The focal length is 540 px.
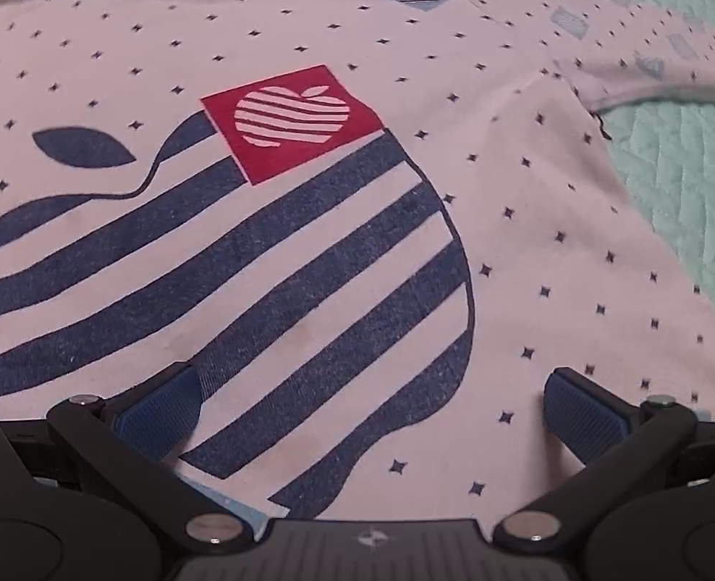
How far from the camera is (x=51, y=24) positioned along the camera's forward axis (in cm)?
18.9

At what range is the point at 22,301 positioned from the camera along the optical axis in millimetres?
136

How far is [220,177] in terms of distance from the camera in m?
0.170

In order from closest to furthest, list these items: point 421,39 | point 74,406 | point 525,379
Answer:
1. point 74,406
2. point 525,379
3. point 421,39

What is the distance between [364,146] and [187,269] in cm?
7.8

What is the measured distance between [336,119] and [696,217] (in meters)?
0.174

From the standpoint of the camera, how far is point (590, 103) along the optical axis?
0.232 m

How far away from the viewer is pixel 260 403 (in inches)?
5.46

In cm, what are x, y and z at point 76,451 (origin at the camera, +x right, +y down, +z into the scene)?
(-4.7, 2.8, 7.9)

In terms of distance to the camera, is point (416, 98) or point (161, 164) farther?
point (416, 98)

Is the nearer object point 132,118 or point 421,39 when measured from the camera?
point 132,118

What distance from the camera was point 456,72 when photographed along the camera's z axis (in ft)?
0.716

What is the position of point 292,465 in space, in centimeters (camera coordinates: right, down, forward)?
(-1.7, 4.5, 13.3)

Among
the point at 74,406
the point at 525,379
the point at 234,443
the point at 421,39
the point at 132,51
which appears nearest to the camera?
the point at 74,406

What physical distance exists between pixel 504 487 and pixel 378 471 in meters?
0.036

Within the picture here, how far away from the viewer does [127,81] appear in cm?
18.1

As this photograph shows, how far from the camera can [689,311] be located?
182mm

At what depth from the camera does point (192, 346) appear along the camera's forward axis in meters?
0.142

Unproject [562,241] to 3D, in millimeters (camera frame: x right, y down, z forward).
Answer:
(74, -17, 183)

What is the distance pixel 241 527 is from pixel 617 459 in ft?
0.189

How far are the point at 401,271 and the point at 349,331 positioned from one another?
0.088 ft

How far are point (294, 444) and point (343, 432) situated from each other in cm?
1.3

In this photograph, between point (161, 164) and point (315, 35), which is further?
point (315, 35)
